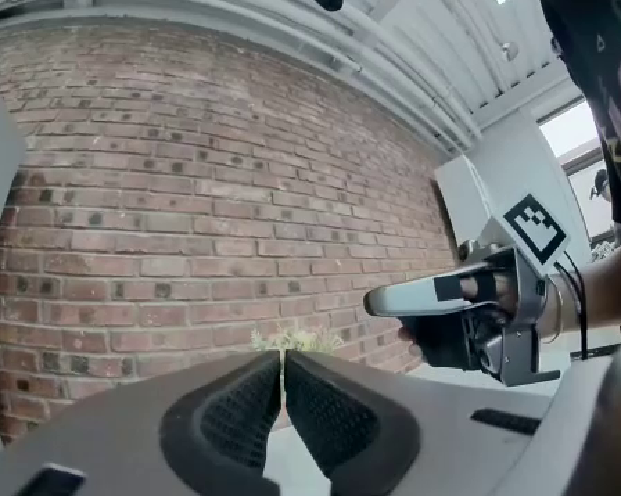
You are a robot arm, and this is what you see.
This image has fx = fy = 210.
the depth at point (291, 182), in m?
Roughly 0.781 meters

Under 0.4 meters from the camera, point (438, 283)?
Yes

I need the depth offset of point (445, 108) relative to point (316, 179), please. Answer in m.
Roughly 1.012 meters

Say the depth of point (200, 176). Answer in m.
Roughly 0.574 meters

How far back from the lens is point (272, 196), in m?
Roughly 0.710 meters

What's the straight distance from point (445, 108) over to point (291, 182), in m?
Roughly 2.293 meters

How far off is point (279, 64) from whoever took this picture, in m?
Roughly 1.032 meters

